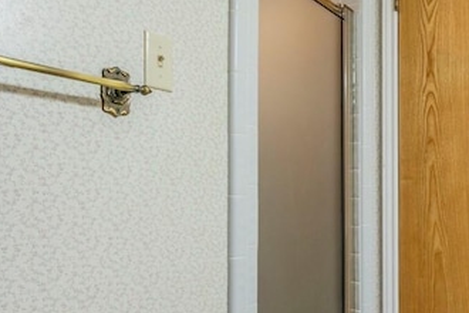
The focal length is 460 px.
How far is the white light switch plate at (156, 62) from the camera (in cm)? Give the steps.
Edges: (158, 34), (158, 90)
Real size ≈ 11.3 cm
Size in the image = 90 − 34 = 56 px
Depth = focal length × real size ÷ size in the image = 460 × 11.3 ÷ 56 = 92.8 cm
